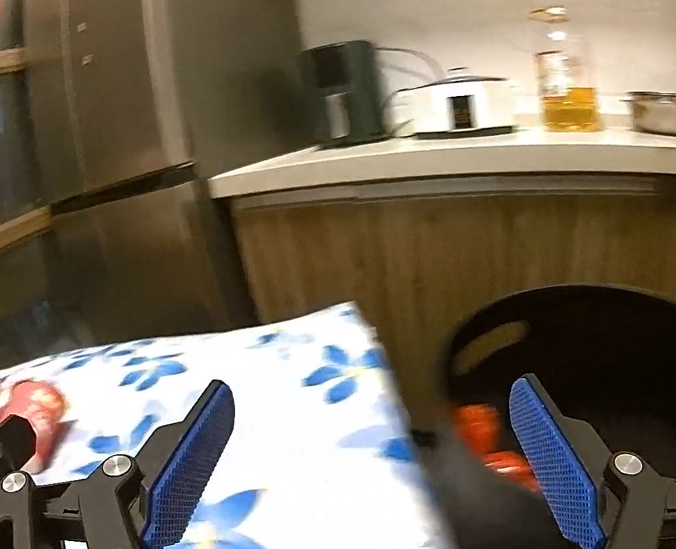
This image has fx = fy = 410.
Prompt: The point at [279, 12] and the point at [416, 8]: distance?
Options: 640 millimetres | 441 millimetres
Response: 441 millimetres

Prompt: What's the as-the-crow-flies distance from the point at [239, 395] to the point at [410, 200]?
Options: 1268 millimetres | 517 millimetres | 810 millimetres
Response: 517 millimetres

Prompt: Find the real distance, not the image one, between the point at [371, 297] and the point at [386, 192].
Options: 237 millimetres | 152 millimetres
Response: 237 millimetres

